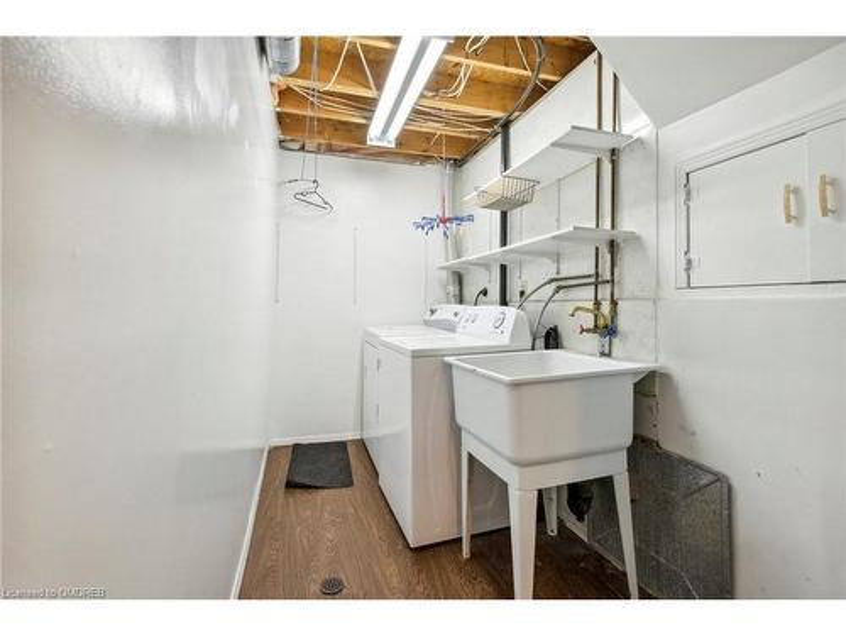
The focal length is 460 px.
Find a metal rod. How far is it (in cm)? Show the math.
Location: (615, 205)
Endpoints: (608, 351), (615, 73)
Span in the image = √((615 − 608)² + (351 − 73)²) = 278 px
Actual span ≈ 121.6 cm
Depth = focal length × actual span ÷ span in the image = 460 × 121.6 ÷ 278 = 201.2 cm
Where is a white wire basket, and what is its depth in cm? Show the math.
Location: (505, 193)
Endpoints: (466, 202), (537, 185)
Span in the image = √((537 − 466)² + (202 − 185)²) = 73 px
Actual span ≈ 39.9 cm
Depth = focal length × actual span ÷ span in the image = 460 × 39.9 ÷ 73 = 251.4 cm
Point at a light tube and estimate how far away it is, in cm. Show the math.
Location: (403, 87)
Endpoints: (374, 144), (428, 38)
Span in the image = √((428 − 374)² + (144 − 38)²) = 119 px
Actual span ≈ 54.5 cm
Depth = focal length × actual span ÷ span in the image = 460 × 54.5 ÷ 119 = 210.7 cm
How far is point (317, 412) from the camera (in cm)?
337.7
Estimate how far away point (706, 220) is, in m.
1.661
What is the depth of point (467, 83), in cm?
268.8
